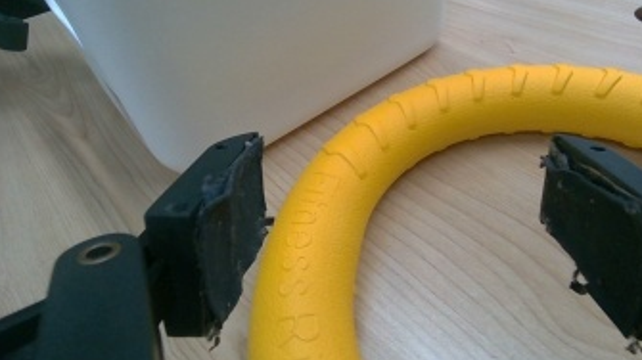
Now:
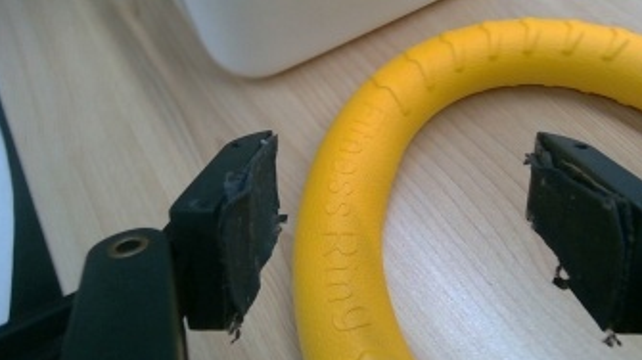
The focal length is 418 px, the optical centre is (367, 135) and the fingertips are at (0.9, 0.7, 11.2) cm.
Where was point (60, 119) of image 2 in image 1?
out of view
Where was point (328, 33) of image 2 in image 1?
[277, 117]
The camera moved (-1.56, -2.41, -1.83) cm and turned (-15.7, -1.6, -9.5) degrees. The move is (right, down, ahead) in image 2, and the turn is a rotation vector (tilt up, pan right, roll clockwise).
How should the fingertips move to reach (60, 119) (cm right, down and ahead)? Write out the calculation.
Match in image 1: out of view, so can't triangulate
Depth by eye ≈ 25.9 cm
Right of the camera ≈ -19.2 cm
Down from the camera ≈ -1.0 cm
Offset = (right, down, depth) - fingertips = (-19.2, -1.0, 25.9) - (0.9, 0.7, 11.2) = (-20.1, -1.7, 14.7) cm
Would closing now pinch that exact spot? no
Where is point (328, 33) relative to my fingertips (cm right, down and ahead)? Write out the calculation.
Match in image 1: (277, 117)
Lens distortion: small
Corrected for the turn = (277, 117) rotated by (15.7, 1.6, 9.5) degrees = (299, -16)
Shift in y = -16 - 33 = -49 px
Pixels from centre = -16 - 135 = -151 px
Depth = (focal length × move down - pixels from centre × move ahead) / shift = (418 × (-2.41) - (-151) × (-1.83)) / (-49) = (-1007.38 - 276.33) / (-49) = -1283.71 / (-49) = 26.2 cm
Right of the camera = (x - centre x) × depth / focal length = (328 - 367) × 26.2 / 418 = -2.4 cm
Down from the camera = (y - centre y) × depth / focal length = (33 - 135) × 26.2 / 418 = -6.4 cm
Offset = (right, down, depth) - fingertips = (-2.4, -6.4, 26.2) - (0.9, 0.7, 11.2) = (-3.3, -7.1, 15.0) cm
Would closing now pinch that exact spot? no
